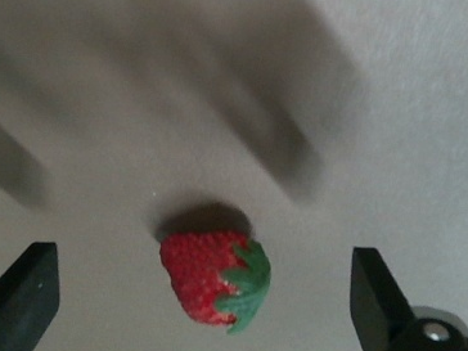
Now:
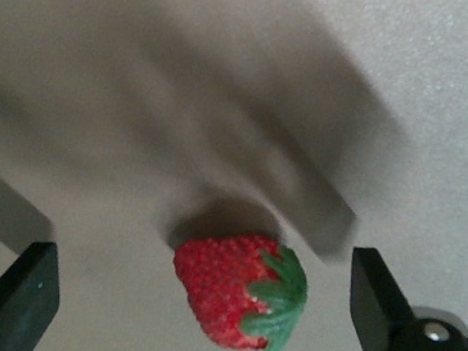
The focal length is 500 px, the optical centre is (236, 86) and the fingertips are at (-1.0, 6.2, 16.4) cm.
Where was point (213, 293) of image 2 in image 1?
[192, 278]
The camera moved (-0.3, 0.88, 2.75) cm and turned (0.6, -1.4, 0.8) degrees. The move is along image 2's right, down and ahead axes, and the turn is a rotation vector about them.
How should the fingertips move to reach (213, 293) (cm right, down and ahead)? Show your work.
Same point in image 1: (192, 278)
Lens distortion: small
With the camera's turn undone = (192, 278) rotated by (-0.6, 1.4, -0.8) degrees = (207, 284)
Shift in y = 284 − 293 = -9 px, too small to triangulate
Estimated depth ≈ 13.8 cm
Right of the camera = (x − centre x) × depth ÷ focal length = (213 − 236) × 13.8 ÷ 500 = -0.6 cm
Down from the camera = (y − centre y) × depth ÷ focal length = (293 − 86) × 13.8 ÷ 500 = 5.7 cm
From the fingertips = (right, down, depth) − fingertips = (-0.6, 5.7, 13.8) − (-1.0, 6.2, 16.4) = (0.4, -0.5, -2.6) cm
Is that point where the fingertips would close? maybe
